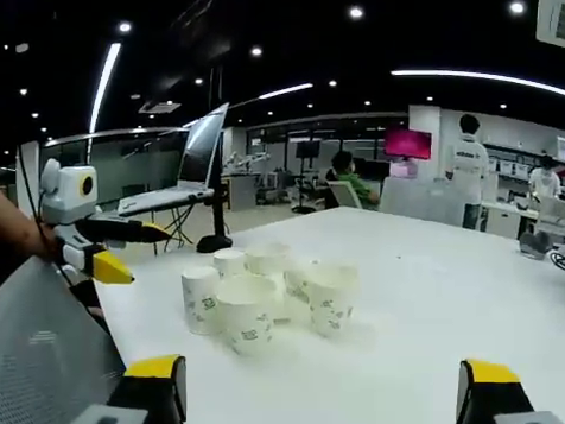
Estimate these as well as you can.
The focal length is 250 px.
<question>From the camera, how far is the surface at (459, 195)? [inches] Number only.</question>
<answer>37.4</answer>
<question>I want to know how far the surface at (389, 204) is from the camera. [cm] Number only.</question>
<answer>118.4</answer>
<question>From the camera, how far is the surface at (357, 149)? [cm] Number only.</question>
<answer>511.1</answer>
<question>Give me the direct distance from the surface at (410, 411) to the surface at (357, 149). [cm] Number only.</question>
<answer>539.2</answer>
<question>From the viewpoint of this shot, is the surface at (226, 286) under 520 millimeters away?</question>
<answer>Yes.</answer>
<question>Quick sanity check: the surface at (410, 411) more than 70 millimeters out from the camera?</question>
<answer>Yes.</answer>
